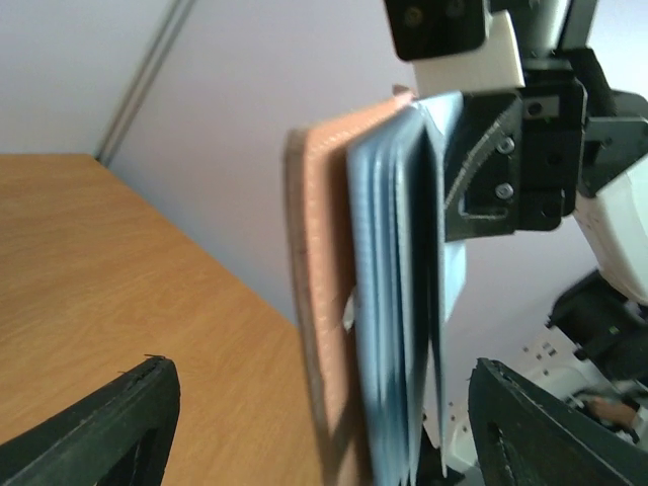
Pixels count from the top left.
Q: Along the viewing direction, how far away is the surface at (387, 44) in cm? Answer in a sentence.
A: The surface at (387, 44) sits 68 cm from the camera.
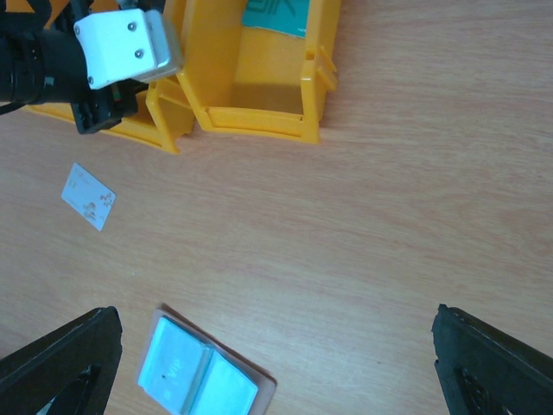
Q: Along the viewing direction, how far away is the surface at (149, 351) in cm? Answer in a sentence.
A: The surface at (149, 351) sits 39 cm from the camera.
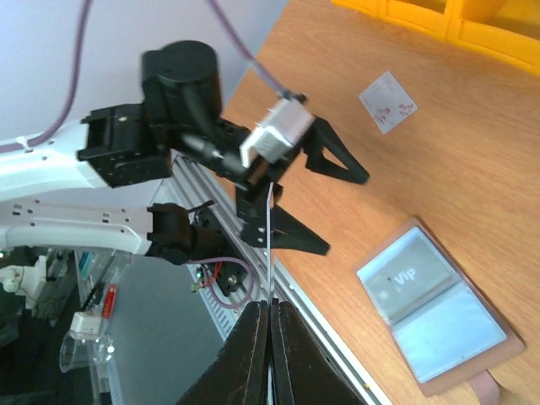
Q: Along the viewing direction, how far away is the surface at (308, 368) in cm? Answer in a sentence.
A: The surface at (308, 368) sits 6 cm from the camera.
